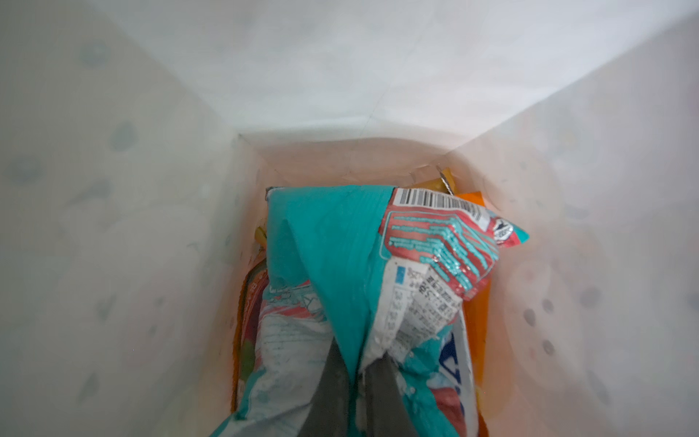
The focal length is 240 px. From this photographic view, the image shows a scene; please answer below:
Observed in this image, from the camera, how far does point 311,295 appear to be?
0.088 m

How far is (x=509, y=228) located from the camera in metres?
0.089

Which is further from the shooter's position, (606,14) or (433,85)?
(433,85)

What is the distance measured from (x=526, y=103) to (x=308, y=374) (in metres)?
0.106

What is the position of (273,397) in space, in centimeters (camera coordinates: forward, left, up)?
(7.6, 2.5, -5.5)

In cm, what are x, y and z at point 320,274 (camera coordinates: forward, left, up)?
(8.6, 1.2, -2.2)

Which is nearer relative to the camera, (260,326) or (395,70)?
(395,70)

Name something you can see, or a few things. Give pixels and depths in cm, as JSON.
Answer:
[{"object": "teal snack packet", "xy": [332, 234], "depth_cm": 9.0}]

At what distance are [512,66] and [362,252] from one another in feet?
0.211

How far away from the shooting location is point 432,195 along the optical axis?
89 mm

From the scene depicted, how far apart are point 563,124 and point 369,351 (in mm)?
85

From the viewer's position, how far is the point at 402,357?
0.255 ft

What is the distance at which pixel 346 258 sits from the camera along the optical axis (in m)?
0.085

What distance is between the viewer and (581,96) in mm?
63

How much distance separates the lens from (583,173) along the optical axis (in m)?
0.072

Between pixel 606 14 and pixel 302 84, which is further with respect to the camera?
pixel 302 84

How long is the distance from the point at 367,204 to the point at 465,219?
35 millimetres

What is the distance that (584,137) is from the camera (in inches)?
2.62
